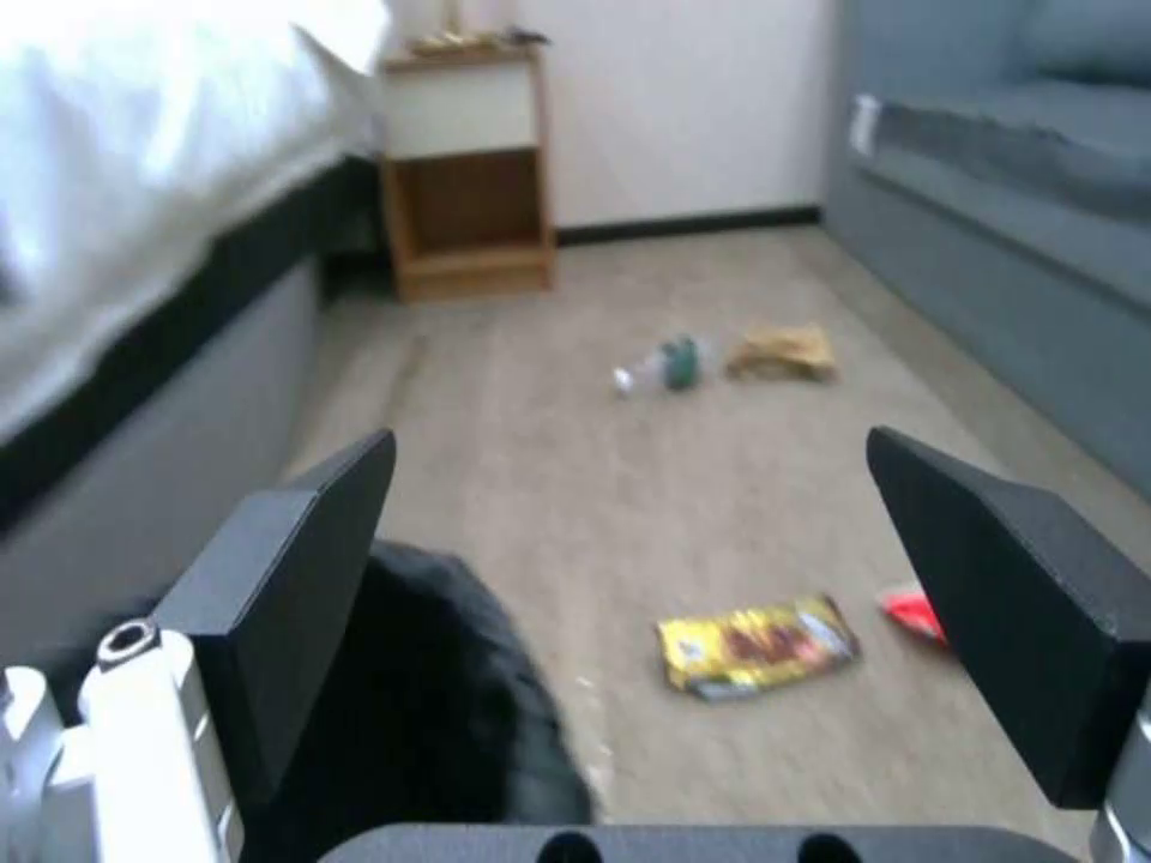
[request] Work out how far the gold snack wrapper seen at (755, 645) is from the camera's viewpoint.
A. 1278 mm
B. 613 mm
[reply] B
